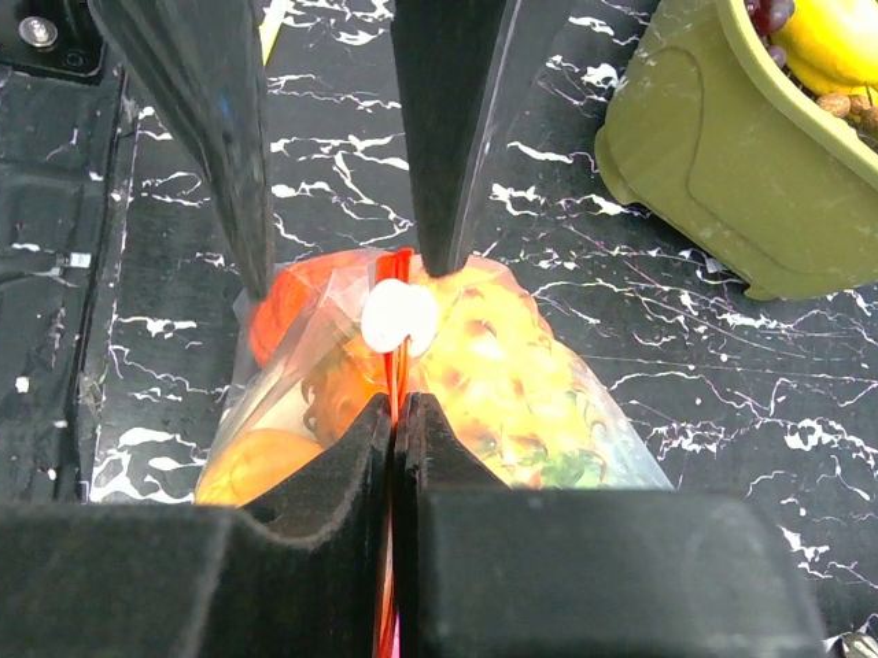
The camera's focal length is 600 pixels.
- From this vantage point, how far off is the white slider? (Unit: meters) Digits only.
= 0.121
- Please check if the white slider's width goes beyond 0.03 m. Reply YES or NO.
= NO
